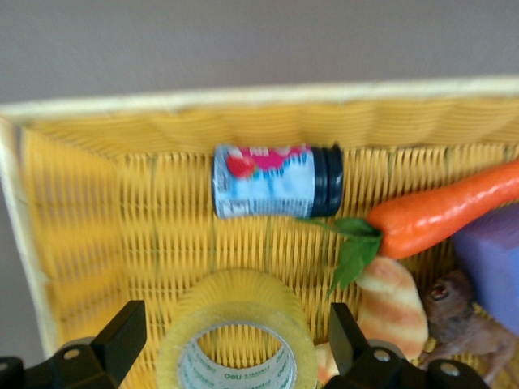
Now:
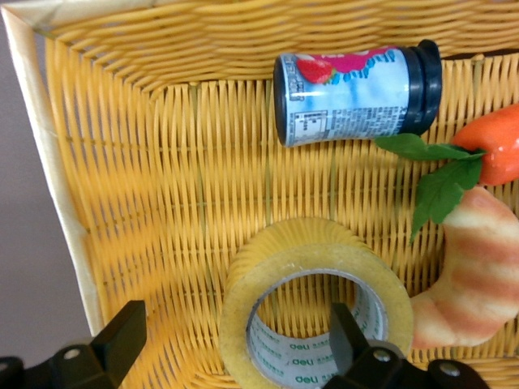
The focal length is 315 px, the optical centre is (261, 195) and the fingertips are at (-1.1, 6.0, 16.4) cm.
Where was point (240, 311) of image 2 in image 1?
[174, 351]
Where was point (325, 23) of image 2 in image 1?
[256, 125]
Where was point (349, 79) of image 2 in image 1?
[267, 177]
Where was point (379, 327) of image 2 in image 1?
[290, 369]
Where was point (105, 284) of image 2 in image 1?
[64, 321]
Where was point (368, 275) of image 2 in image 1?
[280, 328]
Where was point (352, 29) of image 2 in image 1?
[279, 128]
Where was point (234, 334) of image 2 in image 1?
[168, 368]
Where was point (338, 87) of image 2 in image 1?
[258, 182]
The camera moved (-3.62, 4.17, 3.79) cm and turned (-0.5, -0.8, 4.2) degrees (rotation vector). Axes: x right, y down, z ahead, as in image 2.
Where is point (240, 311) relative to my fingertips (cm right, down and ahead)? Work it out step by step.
Match in image 1: (174, 351)
Lens distortion: small
With the camera's turn undone = (174, 351) rotated by (0.5, 0.8, -4.2) degrees = (191, 353)
Parallax in x = 191 - 240 = -49 px
Pixels from centre = 191 - 261 = -70 px
Depth = (focal length * move right - pixels from centre * move ahead) / parallax = (315 * (-3.62) - (-70) * 3.79) / (-49) = (-1140.3 - (-265.3)) / (-49) = -875 / (-49) = 17.9 cm
Right of the camera = (x - centre x) * depth / focal length = (240 - 261) * 17.9 / 315 = -1.2 cm
Down from the camera = (y - centre y) * depth / focal length = (311 - 195) * 17.9 / 315 = 6.6 cm
From the fingertips = (right, down, depth) - fingertips = (-1.2, 6.6, 17.9) - (-1.1, 6.0, 16.4) = (-0.1, 0.6, 1.5) cm
Between the fingers? maybe
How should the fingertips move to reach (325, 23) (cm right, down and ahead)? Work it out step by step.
Match in image 1: (256, 125)
Lens distortion: small
With the camera's turn undone = (256, 125) rotated by (0.5, 0.8, -4.2) degrees = (255, 123)
Parallax in y = 123 - 23 = 100 px
Pixels from centre = 123 - 195 = -72 px
Depth = (focal length * move down - pixels from centre * move ahead) / parallax = (315 * 4.17 - (-72) * 3.79) / 100 = (1313.55 - (-272.88)) / 100 = 1586.43 / 100 = 15.9 cm
Right of the camera = (x - centre x) * depth / focal length = (325 - 261) * 15.9 / 315 = 3.2 cm
Down from the camera = (y - centre y) * depth / focal length = (23 - 195) * 15.9 / 315 = -8.7 cm
From the fingertips = (right, down, depth) - fingertips = (3.2, -8.7, 15.9) - (-1.1, 6.0, 16.4) = (4.3, -14.7, -0.5) cm
Between the fingers? no
